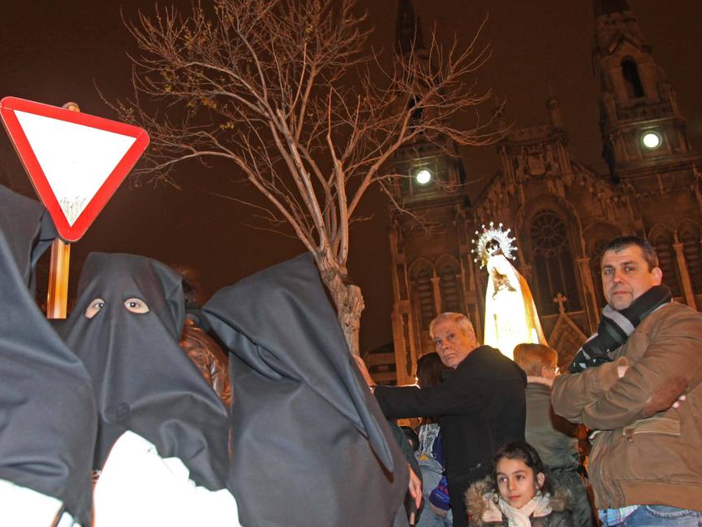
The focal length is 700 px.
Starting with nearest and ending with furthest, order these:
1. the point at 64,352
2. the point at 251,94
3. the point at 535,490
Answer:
the point at 64,352, the point at 535,490, the point at 251,94

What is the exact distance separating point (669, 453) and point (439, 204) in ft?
118

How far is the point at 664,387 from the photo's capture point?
2968 mm

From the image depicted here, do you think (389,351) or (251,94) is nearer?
(251,94)

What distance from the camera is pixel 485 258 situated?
46.9ft

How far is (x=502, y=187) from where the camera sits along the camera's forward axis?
3843 centimetres

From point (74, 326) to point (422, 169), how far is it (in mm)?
38321

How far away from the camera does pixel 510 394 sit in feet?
14.7

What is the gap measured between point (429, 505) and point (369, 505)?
3.44m

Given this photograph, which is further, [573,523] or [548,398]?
[548,398]

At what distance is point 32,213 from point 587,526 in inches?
150

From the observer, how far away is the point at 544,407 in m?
5.03

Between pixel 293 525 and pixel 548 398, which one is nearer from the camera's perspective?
pixel 293 525

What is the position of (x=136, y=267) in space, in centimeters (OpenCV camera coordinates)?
(-70, 1, 225)

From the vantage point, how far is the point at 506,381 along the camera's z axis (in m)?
4.48

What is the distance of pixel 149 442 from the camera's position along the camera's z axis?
75.4 inches

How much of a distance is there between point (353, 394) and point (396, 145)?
7380mm

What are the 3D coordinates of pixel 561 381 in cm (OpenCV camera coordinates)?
(101, 57, 340)

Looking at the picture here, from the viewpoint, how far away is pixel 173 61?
878 cm

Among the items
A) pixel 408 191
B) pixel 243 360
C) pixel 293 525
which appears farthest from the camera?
pixel 408 191

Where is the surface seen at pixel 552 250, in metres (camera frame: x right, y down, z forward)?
(10.61, -0.73, 36.78)

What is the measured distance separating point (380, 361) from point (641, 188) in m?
18.1

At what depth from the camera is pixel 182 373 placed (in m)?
2.06
